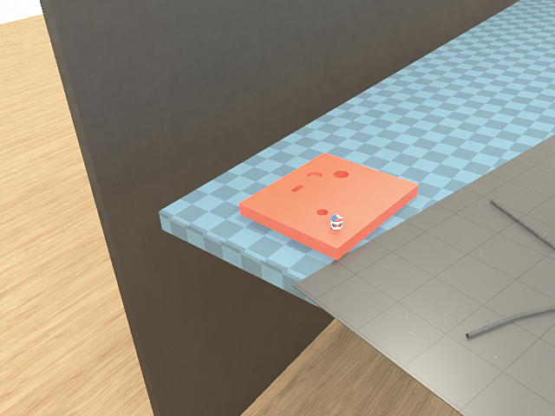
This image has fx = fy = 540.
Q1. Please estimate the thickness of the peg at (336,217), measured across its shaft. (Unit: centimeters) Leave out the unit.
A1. 1.1

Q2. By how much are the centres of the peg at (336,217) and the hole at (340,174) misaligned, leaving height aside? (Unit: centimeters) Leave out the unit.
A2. 11.0

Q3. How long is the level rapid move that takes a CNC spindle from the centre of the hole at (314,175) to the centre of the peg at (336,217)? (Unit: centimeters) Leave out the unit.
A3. 11.0

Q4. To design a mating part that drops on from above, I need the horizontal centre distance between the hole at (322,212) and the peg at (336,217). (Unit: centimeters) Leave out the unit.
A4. 3.2

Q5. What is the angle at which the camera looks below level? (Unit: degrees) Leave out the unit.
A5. 32

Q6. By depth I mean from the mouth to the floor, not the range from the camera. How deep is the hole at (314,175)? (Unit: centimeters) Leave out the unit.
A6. 0.4

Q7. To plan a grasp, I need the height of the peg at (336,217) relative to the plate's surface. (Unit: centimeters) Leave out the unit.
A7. 1.2

